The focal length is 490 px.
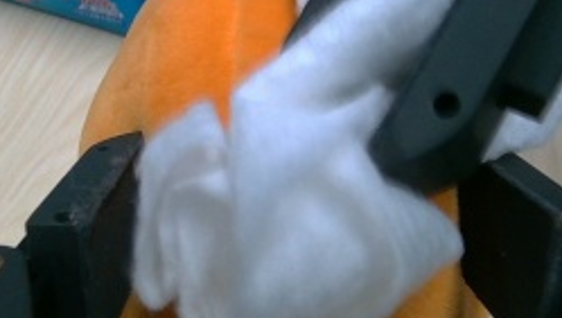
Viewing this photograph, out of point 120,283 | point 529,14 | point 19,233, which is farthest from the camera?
point 19,233

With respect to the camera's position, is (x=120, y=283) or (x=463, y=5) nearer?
(x=463, y=5)

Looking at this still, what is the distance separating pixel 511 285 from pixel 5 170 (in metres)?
0.221

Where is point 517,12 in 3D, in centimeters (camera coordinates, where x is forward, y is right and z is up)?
(5.7, 2.7, 1.7)

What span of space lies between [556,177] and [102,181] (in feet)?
0.640

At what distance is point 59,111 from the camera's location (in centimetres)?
24.4

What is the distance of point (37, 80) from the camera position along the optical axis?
0.260 m

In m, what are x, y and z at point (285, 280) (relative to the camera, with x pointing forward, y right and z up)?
(0.062, 0.000, -0.015)

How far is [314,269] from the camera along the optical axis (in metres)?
0.062

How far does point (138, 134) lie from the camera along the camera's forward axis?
0.288ft

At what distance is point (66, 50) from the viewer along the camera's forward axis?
274mm

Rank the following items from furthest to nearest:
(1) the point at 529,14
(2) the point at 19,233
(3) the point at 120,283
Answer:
(2) the point at 19,233 > (3) the point at 120,283 > (1) the point at 529,14

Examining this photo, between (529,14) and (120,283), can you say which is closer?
(529,14)

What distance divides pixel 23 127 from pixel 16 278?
8.04 inches

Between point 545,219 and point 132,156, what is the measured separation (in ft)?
0.207

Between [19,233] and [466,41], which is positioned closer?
[466,41]

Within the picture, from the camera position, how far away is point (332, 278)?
6.2cm

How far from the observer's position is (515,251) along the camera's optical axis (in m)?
0.074

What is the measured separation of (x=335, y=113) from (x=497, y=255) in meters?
0.040

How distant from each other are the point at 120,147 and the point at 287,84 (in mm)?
39

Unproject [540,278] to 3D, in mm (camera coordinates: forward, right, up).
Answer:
(69, 35, -16)

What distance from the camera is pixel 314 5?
0.065m

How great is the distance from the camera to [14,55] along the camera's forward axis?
0.896 ft
